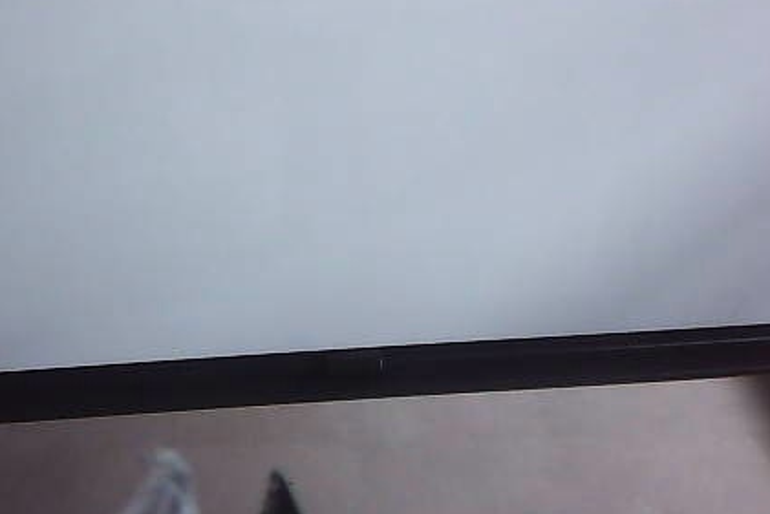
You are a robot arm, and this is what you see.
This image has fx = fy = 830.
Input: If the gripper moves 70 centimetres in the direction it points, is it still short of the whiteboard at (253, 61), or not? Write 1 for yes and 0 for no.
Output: 0
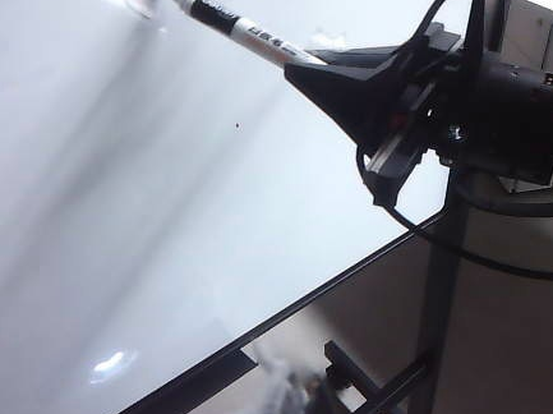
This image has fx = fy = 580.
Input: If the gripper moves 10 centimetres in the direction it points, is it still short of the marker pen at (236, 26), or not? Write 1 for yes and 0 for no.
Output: 1
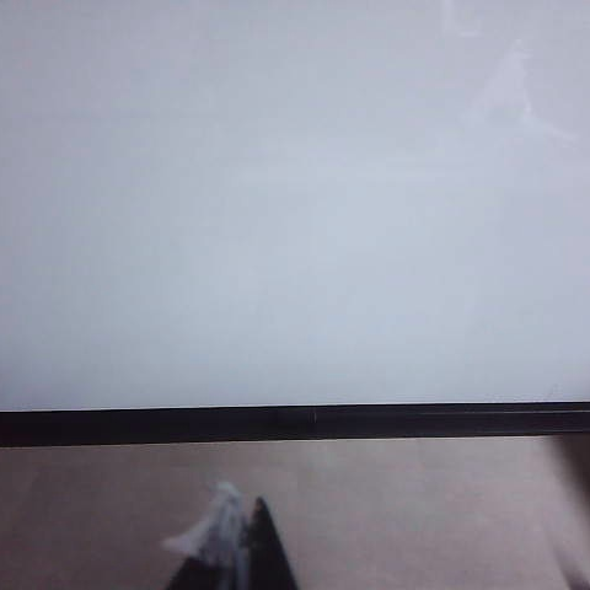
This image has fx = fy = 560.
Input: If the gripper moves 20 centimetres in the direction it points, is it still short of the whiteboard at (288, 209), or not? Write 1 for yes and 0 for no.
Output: 1
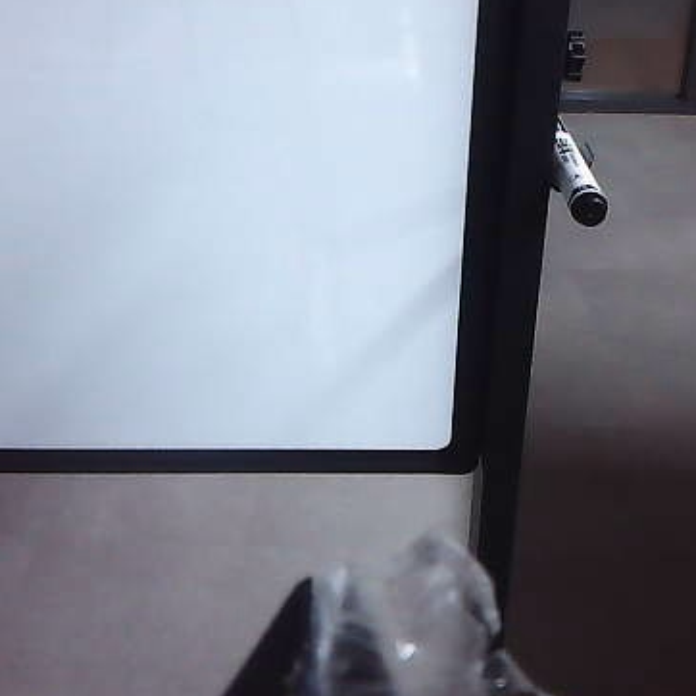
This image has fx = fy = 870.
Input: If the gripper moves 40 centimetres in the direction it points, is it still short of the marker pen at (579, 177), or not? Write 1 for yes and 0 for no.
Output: 0
